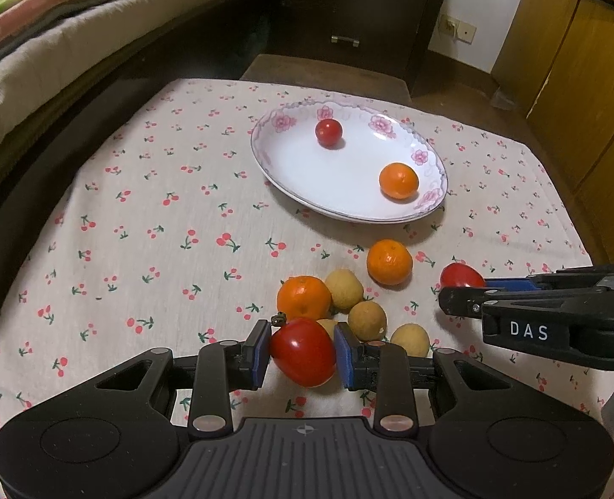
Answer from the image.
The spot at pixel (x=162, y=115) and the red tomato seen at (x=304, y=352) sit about 32.9 centimetres from each other.
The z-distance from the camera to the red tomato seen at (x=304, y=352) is 13.6 centimetres.
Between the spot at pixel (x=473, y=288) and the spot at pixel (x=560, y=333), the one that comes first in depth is the spot at pixel (x=560, y=333).
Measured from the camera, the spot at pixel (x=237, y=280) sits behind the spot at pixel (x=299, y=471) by 17.3 centimetres.
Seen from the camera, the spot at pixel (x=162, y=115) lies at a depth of 32.8 centimetres.
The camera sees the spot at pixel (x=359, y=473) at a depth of 4.6 centimetres.
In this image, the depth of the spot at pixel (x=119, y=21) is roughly 24.2 centimetres.
